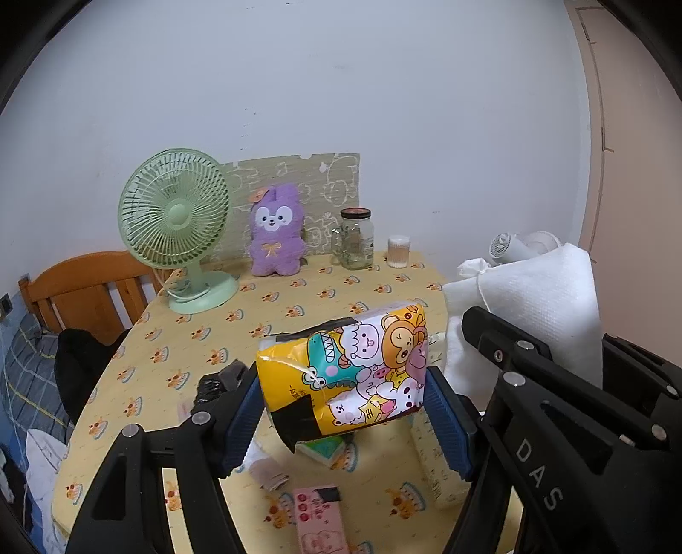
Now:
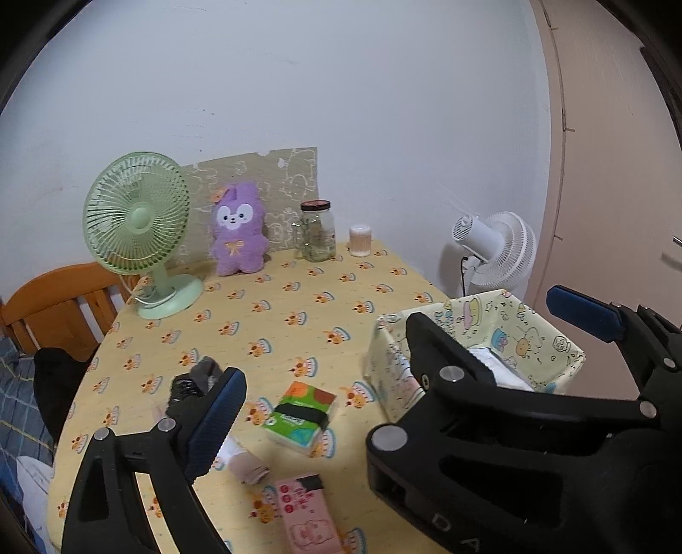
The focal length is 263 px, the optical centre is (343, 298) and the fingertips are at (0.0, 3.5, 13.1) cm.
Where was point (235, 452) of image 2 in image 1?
[256, 457]
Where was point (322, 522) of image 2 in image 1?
[335, 533]
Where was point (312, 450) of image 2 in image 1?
[333, 462]
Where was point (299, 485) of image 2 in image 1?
[317, 495]
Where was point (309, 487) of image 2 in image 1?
[326, 498]
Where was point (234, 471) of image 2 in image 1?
[254, 476]
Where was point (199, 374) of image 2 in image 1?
[229, 377]
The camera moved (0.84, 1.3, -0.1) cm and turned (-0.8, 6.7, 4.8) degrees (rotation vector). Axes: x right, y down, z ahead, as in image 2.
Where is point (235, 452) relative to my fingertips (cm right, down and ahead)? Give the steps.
Match in image 1: (256, 457)
Lens distortion: too large to triangulate
Estimated depth ~ 21.2 cm
Right of the camera ~ -10.8 cm
Down from the camera ~ 15.3 cm
Offset = (right, down, depth) - fingertips = (-10.8, 15.3, 21.2) - (0.0, 3.5, 13.1) = (-10.8, 11.8, 8.1) cm
Between the fingers? no
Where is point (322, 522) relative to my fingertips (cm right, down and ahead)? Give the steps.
Match in image 1: (335, 533)
Lens distortion: too large to triangulate
Estimated depth ~ 16.2 cm
Right of the camera ~ -1.8 cm
Down from the camera ~ 19.0 cm
Offset = (right, down, depth) - fingertips = (-1.8, 19.0, 16.2) - (0.0, 3.5, 13.1) = (-1.8, 15.5, 3.1) cm
Between the fingers? no
